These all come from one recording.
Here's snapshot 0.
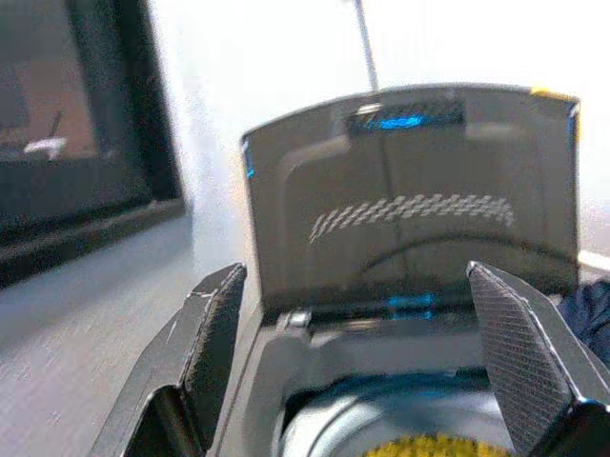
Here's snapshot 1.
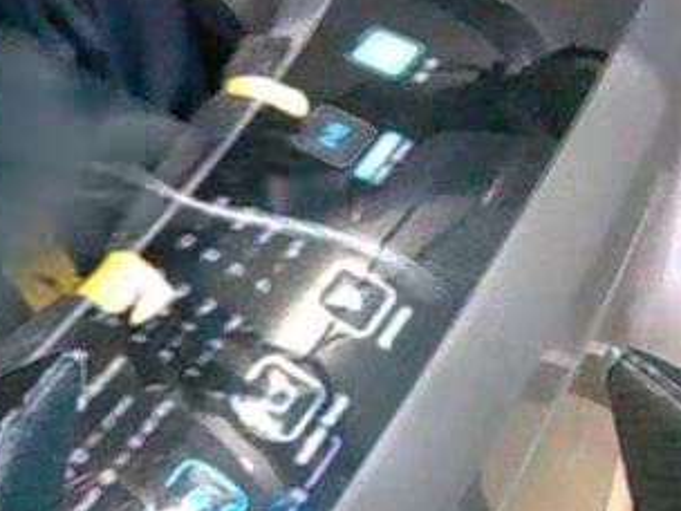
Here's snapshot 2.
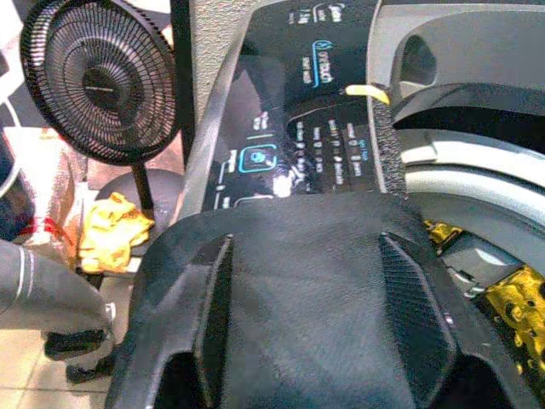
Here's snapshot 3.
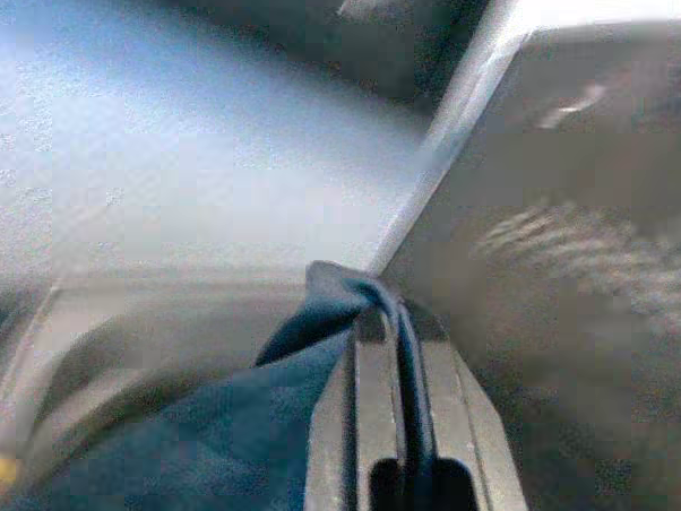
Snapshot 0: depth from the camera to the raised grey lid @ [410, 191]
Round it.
46 centimeters

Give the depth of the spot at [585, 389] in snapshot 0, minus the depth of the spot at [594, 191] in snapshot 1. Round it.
-19 centimeters

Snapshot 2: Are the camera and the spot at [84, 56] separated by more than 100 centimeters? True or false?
false

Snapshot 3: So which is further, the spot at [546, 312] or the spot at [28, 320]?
the spot at [546, 312]

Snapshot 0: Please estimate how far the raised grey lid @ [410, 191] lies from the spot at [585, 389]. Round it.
41 centimeters

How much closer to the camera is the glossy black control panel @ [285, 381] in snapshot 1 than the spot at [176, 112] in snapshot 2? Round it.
30 centimeters

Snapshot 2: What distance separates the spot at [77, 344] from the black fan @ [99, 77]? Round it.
52 centimeters

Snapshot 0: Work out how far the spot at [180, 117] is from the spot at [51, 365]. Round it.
40 centimeters

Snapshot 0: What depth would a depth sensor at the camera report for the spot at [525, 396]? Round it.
8 centimeters

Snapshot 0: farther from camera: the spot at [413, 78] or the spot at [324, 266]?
the spot at [413, 78]

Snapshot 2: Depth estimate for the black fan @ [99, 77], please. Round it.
61 centimeters

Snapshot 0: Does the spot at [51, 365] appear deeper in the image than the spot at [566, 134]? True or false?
false

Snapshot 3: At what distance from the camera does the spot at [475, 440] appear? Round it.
7 centimeters

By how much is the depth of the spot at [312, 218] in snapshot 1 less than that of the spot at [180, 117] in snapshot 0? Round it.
36 centimeters

